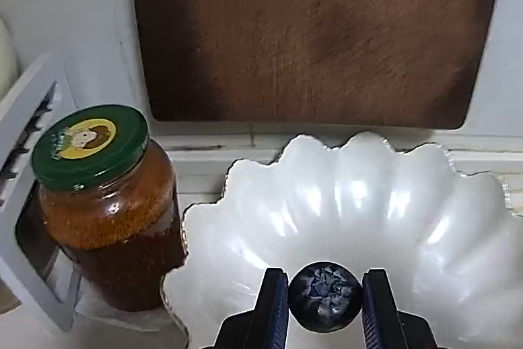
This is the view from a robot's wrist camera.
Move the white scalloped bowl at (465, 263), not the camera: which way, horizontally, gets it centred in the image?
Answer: Left.
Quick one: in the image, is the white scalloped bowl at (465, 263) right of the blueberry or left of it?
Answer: Right.
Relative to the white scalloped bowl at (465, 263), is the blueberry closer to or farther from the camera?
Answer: Closer.
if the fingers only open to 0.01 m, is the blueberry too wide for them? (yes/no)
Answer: Yes.
